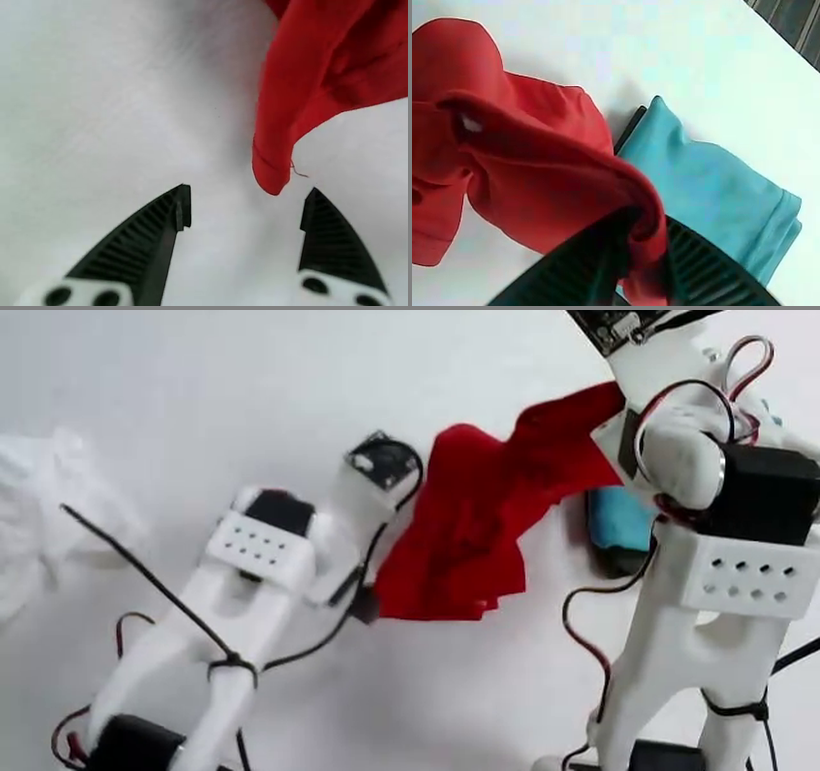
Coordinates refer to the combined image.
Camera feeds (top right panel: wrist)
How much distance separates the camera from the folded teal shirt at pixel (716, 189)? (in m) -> 0.351
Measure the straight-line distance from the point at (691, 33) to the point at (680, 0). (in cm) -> 3.2
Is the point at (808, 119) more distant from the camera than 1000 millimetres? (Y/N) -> N
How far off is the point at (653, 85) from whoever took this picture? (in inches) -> 15.1
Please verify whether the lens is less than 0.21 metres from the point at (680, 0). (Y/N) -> N
